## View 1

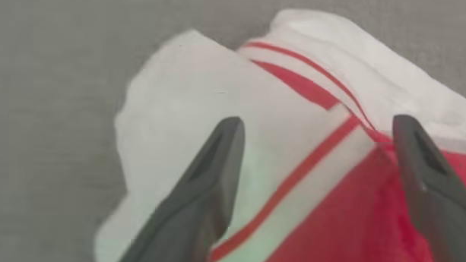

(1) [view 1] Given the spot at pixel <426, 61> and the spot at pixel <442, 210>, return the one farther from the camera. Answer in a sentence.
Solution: The spot at pixel <426, 61> is the more distant one.
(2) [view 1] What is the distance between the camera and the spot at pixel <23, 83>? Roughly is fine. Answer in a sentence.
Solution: I'd estimate 25 cm.
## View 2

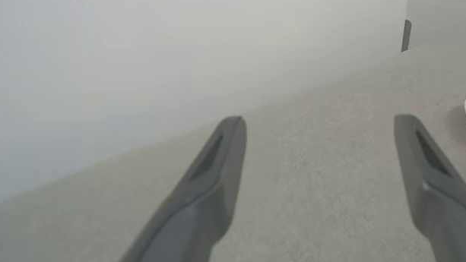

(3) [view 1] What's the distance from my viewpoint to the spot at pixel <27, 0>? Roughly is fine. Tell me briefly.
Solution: Estimated at 27 cm.
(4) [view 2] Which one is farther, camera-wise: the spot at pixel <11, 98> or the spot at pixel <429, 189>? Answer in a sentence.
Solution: The spot at pixel <11, 98> is deeper.
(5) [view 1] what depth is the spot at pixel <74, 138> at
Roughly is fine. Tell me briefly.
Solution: Roughly 23 cm.
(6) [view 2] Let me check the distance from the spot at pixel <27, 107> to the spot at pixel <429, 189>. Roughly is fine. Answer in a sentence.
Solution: That's roughly 51 cm.
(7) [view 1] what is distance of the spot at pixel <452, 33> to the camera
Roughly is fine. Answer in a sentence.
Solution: That's 21 cm.
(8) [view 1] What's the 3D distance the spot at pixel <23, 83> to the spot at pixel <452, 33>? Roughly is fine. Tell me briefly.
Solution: Approximately 27 cm.
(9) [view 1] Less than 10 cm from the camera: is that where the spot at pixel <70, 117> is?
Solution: Nope
